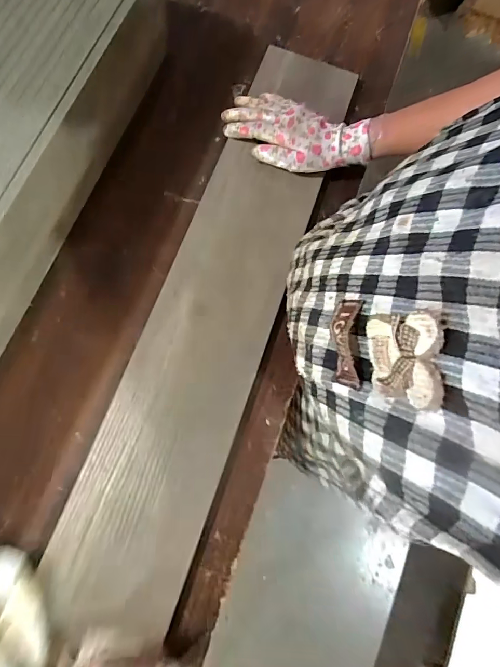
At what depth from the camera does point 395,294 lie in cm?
22.0

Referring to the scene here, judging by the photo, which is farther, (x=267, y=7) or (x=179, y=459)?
(x=267, y=7)

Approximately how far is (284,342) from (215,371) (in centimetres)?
8.8

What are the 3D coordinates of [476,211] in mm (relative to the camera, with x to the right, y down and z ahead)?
(109, -62, 195)

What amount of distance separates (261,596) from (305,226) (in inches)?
44.96

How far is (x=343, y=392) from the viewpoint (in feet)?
0.791

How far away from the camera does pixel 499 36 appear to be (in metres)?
1.331

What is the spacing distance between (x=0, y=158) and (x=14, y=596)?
1.321 ft

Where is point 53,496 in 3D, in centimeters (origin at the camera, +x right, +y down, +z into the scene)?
(-20.7, 16.2, 41.4)

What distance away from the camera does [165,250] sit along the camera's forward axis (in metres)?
0.464

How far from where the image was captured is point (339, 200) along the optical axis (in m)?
0.504

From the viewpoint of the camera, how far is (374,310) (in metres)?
0.227

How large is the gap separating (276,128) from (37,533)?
0.514m

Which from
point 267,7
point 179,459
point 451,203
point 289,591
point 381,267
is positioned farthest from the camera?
point 289,591

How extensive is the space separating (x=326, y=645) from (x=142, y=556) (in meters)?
1.030

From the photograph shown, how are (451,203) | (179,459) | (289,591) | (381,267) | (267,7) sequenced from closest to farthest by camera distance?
(451,203)
(381,267)
(179,459)
(267,7)
(289,591)

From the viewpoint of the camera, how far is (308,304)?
294mm

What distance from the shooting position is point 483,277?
0.604ft

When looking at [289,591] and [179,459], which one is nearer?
[179,459]

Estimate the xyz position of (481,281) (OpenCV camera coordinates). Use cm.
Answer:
(10.1, -2.6, 18.4)

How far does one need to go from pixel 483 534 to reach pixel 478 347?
7.1 cm

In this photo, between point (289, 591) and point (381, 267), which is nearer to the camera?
point (381, 267)

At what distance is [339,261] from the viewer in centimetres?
26.9
